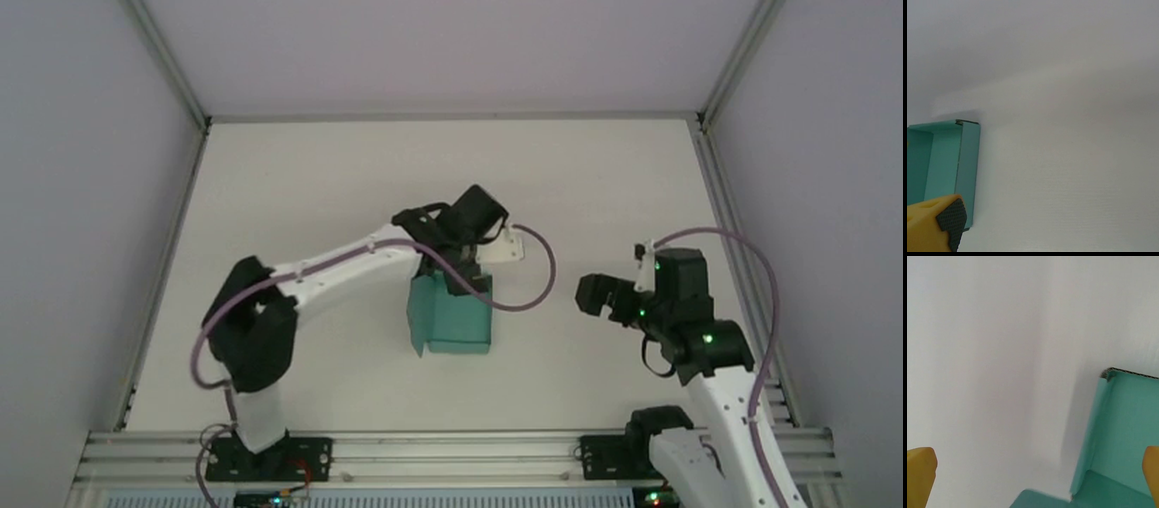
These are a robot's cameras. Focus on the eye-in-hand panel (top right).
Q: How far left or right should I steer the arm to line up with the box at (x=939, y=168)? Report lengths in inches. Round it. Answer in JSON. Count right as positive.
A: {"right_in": -8}
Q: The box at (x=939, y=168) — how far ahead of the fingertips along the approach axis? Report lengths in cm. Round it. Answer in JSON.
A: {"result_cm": 18}
